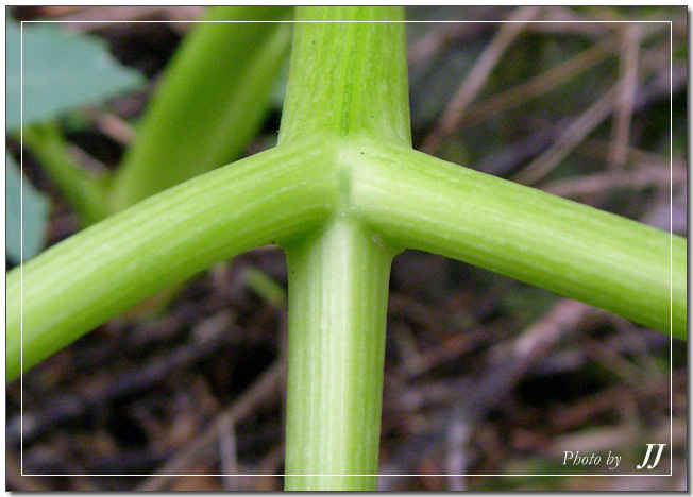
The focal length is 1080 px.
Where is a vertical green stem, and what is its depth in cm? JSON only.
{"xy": [336, 359], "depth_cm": 12.2}
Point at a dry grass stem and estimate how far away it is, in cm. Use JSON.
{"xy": [478, 76], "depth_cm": 23.5}
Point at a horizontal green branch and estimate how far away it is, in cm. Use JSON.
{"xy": [520, 235], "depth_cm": 11.8}
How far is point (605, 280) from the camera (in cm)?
11.7
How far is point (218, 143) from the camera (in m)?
0.208
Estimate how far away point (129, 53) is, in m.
0.238
